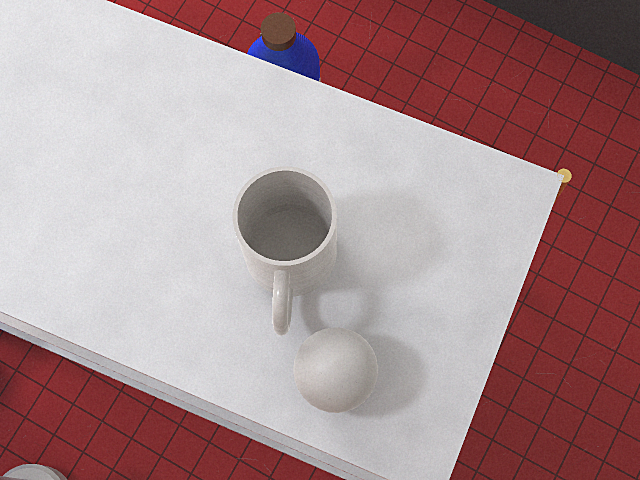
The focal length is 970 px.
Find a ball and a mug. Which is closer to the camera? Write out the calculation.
Ball: at (335, 370), depth ≈ 62.5 cm
Mug: at (286, 231), depth ≈ 70.6 cm
Compare the depths: 62.5 < 70.6
Closer: ball
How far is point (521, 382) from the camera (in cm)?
96.3
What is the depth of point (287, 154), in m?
0.73
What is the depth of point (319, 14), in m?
1.08
